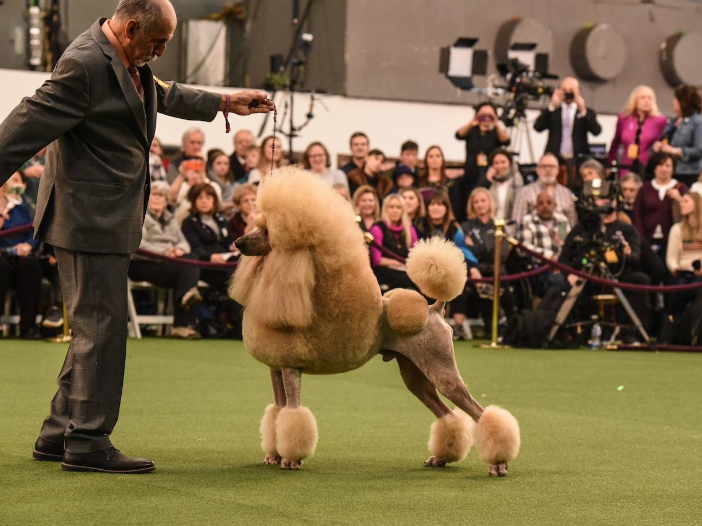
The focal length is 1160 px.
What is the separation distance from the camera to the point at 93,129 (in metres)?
4.31

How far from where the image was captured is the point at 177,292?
37.1 ft

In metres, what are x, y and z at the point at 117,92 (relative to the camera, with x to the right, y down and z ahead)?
(-0.87, -0.63, 4.32)

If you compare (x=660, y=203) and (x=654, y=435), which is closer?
(x=654, y=435)

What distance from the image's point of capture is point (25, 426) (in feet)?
18.4

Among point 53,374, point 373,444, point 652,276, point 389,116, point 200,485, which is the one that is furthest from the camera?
point 389,116

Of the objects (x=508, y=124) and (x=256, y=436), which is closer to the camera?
(x=256, y=436)

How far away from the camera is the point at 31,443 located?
5.10m

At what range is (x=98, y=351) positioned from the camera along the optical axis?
438cm

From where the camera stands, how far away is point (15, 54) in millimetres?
15247

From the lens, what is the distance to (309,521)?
3615mm

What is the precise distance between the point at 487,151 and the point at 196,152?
11.0ft

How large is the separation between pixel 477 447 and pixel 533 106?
1348 cm

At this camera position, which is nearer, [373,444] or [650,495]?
[650,495]

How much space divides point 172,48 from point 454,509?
13.9 metres

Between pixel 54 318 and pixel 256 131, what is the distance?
550cm

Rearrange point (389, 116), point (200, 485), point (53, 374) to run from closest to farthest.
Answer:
point (200, 485)
point (53, 374)
point (389, 116)

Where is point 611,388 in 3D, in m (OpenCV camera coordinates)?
(1.78, 0.86, 7.98)

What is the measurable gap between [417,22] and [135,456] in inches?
517

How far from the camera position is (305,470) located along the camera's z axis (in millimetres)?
4620

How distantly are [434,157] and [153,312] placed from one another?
11.5 ft

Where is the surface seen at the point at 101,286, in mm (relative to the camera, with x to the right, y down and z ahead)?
(-940, 89, 4383)

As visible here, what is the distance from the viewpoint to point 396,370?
29.4 feet
